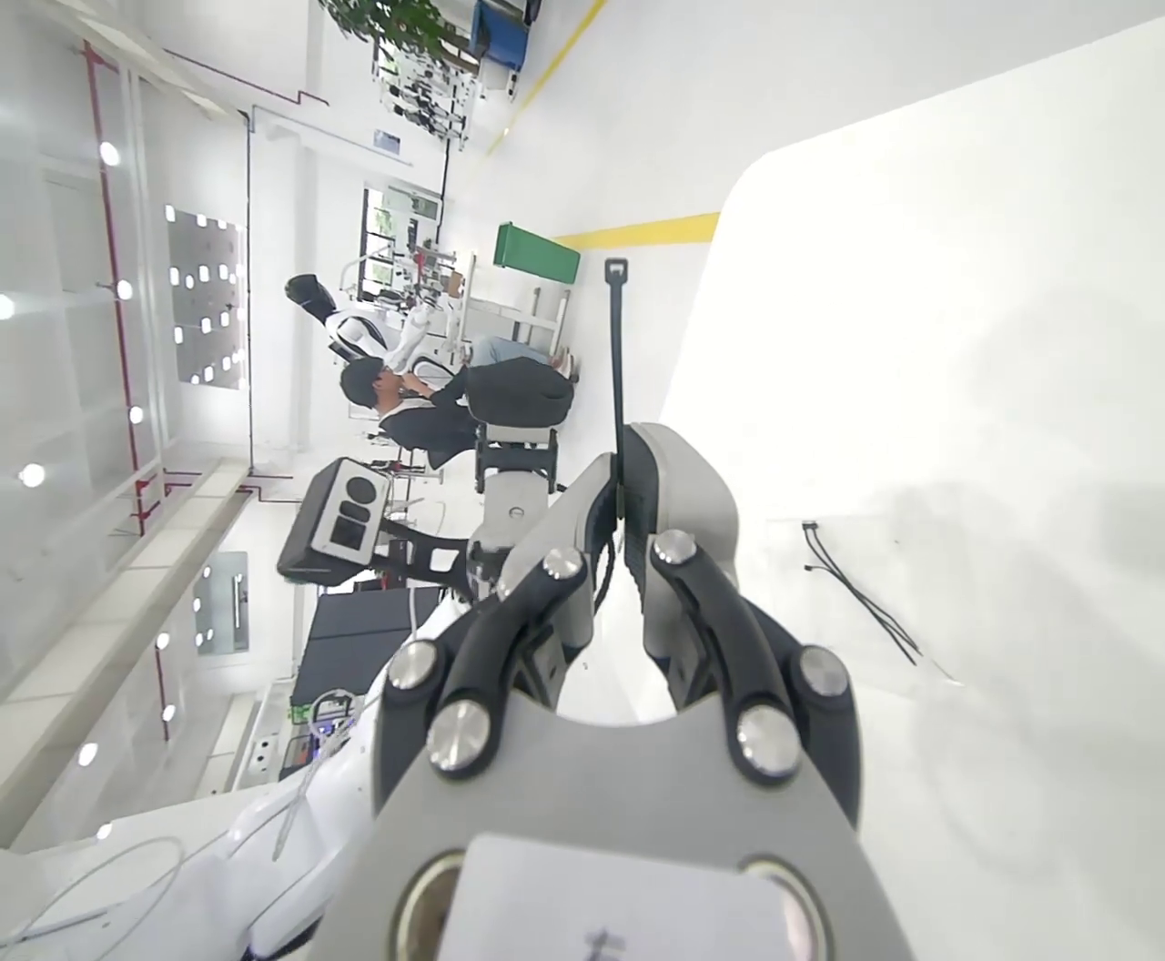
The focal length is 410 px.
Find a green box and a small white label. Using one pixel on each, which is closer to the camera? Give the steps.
Green box: pixel (523, 251), depth ≈ 241.2 cm
Small white label: pixel (528, 899), depth ≈ 4.3 cm
Compare the depths: 4.3 < 241.2
Answer: small white label
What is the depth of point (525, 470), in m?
0.26
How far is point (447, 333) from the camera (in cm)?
269.4
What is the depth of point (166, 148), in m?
4.88
